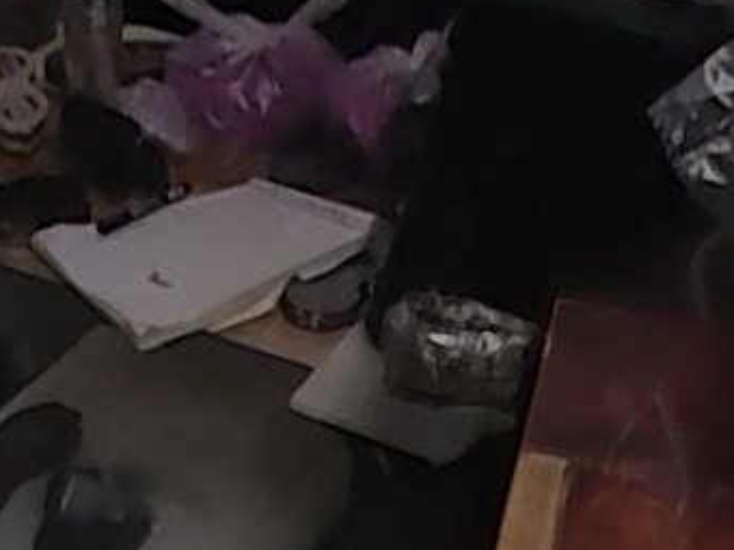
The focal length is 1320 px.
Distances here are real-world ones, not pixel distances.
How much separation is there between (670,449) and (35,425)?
104.7 centimetres

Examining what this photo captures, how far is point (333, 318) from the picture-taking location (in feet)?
4.258

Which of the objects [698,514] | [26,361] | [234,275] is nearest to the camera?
[698,514]

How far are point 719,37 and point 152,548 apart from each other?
0.887 m

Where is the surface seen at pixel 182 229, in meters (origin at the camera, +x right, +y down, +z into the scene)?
(-0.197, -0.048, 1.402)

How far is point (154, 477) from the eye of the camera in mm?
1658

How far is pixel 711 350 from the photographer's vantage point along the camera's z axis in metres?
1.167

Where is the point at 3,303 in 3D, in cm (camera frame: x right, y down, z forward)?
(-55.2, 4.3, 197.8)

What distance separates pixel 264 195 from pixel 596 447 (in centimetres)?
73.3

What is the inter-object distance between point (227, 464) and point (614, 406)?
84.1cm

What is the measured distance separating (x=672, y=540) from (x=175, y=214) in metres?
0.800

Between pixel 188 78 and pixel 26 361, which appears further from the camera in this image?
pixel 26 361

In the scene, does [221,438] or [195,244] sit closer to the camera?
[195,244]

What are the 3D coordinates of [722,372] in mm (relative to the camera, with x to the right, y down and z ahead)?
(298, 82, 1131)

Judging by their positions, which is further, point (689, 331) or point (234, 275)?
point (234, 275)

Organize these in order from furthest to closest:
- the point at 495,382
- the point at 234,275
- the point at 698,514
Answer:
the point at 234,275, the point at 495,382, the point at 698,514

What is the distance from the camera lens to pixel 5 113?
153.4cm

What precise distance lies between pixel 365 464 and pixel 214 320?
7.91 inches

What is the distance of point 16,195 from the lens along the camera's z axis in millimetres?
1362

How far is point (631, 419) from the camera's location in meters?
0.870

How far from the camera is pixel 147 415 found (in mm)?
1689

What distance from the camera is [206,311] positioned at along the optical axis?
50.37 inches

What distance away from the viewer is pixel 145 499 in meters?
1.594
